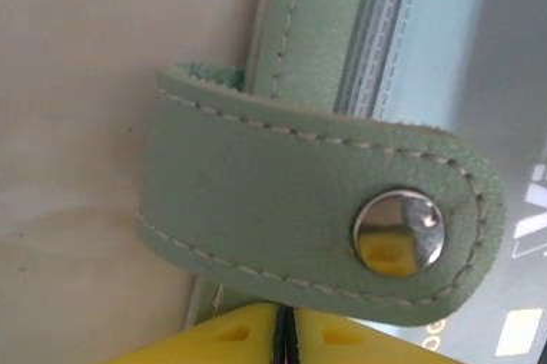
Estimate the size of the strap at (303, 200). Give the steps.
True size ~ 4.2 cm
Endpoints: (145, 154), (494, 256)
Apparent size = sqrt((494 - 145)**2 + (256 - 154)**2) = 364 px
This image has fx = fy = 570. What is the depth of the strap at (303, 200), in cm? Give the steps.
Depth = focal length * true size / apparent size = 570 * 4.2 / 364 = 6.6 cm
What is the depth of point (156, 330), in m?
0.09
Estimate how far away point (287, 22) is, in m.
0.08
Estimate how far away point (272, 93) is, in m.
0.08
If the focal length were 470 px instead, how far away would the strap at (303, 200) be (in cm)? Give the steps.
Depth = focal length * true size / apparent size = 470 * 4.2 / 364 = 5.4 cm
